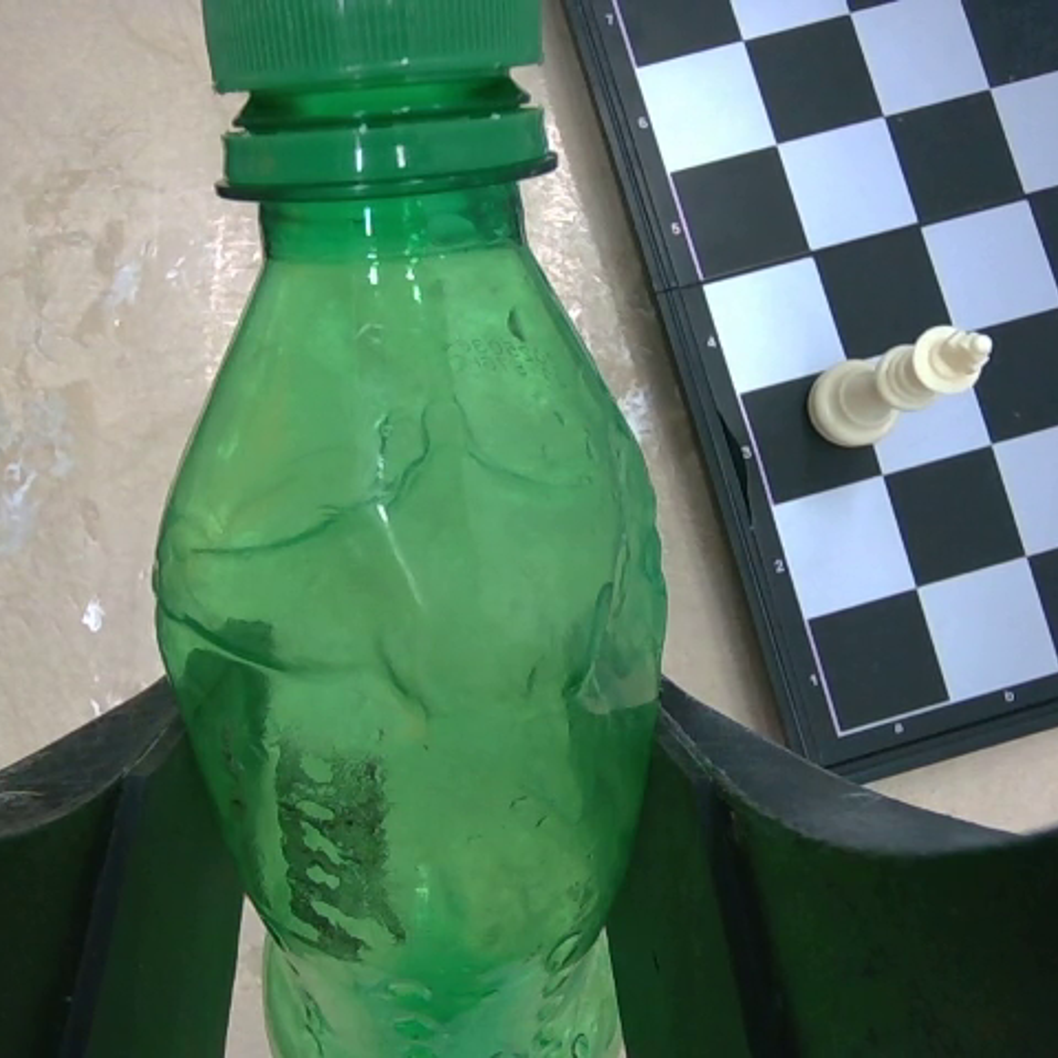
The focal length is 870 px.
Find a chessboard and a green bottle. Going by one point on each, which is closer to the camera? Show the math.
Chessboard: pixel (858, 175), depth ≈ 26.6 cm
Green bottle: pixel (411, 583), depth ≈ 7.9 cm
Compare the depths: 7.9 < 26.6
Closer: green bottle
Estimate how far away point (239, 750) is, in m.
0.089
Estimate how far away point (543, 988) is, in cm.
10.1
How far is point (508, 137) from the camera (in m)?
0.073
